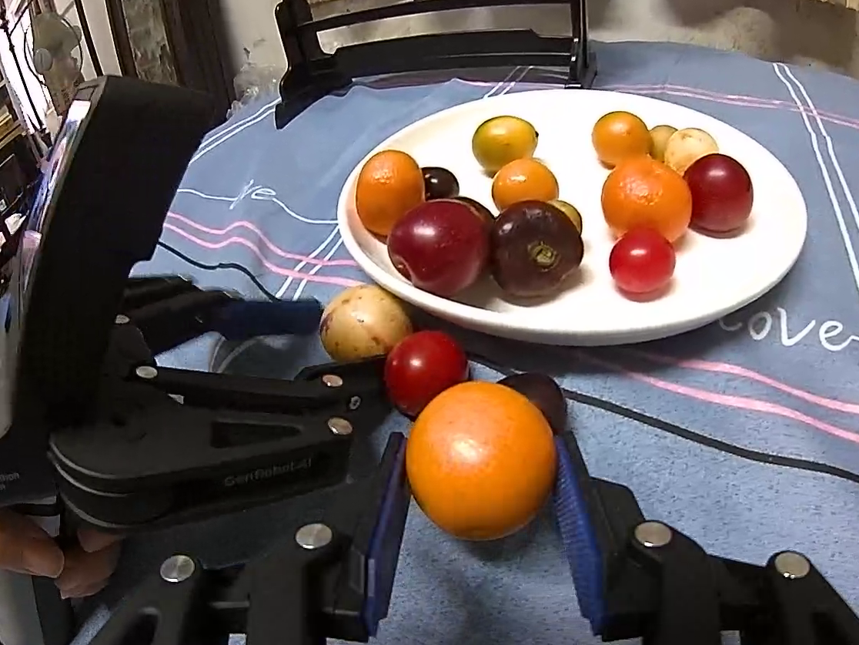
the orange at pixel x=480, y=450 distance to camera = 4 inches.
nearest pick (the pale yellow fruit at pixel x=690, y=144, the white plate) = The white plate.
